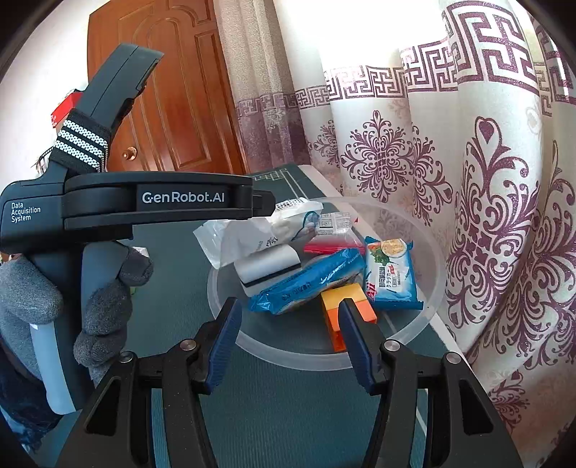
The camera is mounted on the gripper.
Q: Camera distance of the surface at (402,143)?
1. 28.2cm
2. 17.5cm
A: 1
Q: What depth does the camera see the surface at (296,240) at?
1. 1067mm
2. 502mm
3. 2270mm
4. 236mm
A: 4
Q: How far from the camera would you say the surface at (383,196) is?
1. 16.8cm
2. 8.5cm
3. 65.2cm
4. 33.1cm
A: 4
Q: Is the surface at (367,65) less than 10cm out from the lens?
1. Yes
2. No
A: 2
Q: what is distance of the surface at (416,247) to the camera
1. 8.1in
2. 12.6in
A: 1
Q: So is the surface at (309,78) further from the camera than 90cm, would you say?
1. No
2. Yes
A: 1
